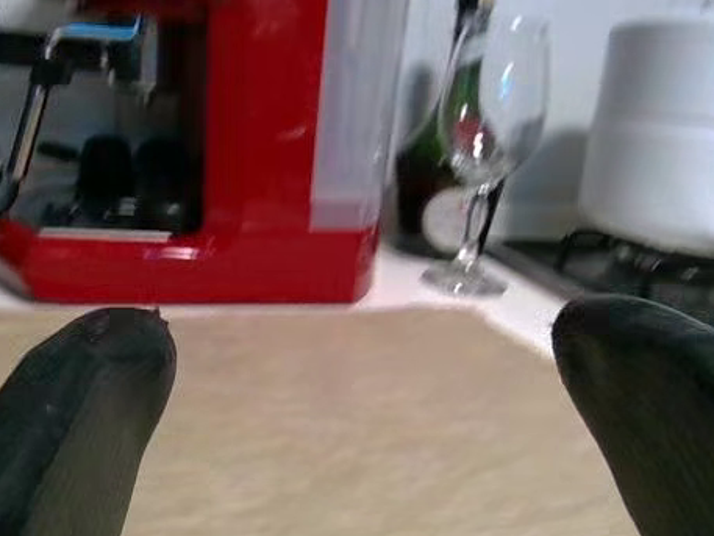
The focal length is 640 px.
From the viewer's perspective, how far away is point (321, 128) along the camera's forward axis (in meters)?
0.355

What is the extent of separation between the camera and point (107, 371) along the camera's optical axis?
0.238ft

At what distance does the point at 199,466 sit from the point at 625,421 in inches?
6.39

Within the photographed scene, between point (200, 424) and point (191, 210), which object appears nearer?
point (200, 424)

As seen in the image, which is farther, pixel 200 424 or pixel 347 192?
pixel 347 192

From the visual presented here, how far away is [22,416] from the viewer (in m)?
0.061

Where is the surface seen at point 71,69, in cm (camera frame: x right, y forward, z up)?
(-15.1, 32.0, 10.5)

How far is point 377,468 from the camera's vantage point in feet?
0.744

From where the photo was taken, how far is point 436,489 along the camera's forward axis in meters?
0.218

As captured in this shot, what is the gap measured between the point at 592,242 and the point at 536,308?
0.411 feet

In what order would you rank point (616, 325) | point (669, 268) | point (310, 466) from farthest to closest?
point (669, 268) → point (310, 466) → point (616, 325)

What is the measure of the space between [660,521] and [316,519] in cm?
13.3

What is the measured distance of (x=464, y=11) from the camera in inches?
19.11

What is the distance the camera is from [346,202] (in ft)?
1.232

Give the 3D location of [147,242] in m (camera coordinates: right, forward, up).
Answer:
(-0.119, 0.348, 0.014)

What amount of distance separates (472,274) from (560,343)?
0.374m

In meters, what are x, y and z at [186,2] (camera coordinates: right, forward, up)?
(-0.089, 0.321, 0.139)

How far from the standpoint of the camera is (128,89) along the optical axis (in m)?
0.383

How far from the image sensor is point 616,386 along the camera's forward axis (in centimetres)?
8.7

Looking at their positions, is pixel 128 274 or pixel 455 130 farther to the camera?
pixel 455 130

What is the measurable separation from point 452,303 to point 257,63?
19.9cm

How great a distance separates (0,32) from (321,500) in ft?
1.053

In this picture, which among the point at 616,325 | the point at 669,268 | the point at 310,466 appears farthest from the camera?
the point at 669,268
